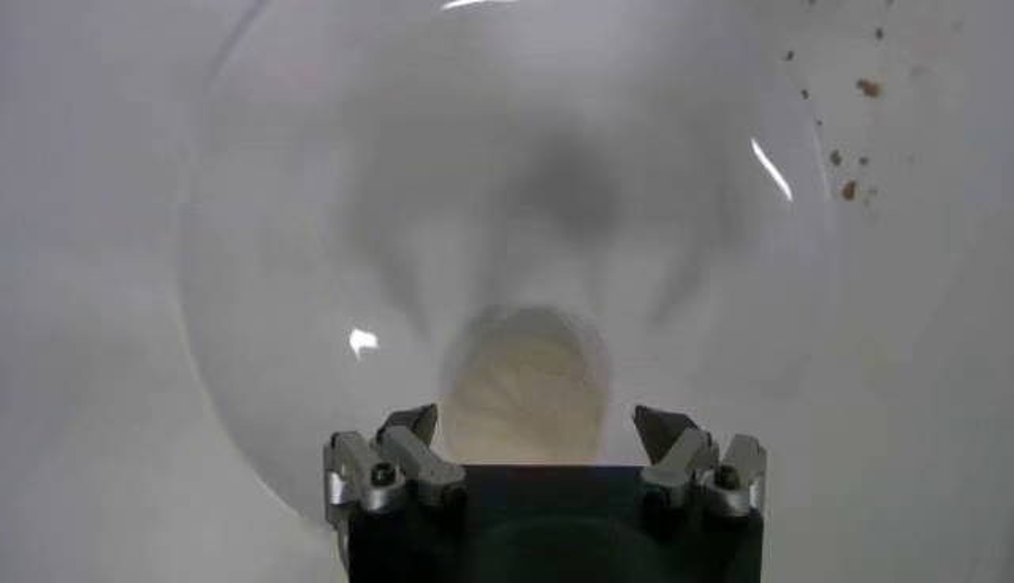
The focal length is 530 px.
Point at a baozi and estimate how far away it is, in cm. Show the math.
Location: (525, 385)
Edge pixels: (446, 400), (604, 400)
Size in the image = 604 - 446 = 158 px
True size ~ 8.2 cm
Depth = focal length * true size / size in the image = 530 * 8.2 / 158 = 27.5 cm
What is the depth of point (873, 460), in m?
0.315
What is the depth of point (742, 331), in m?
0.283
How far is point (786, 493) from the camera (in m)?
0.308
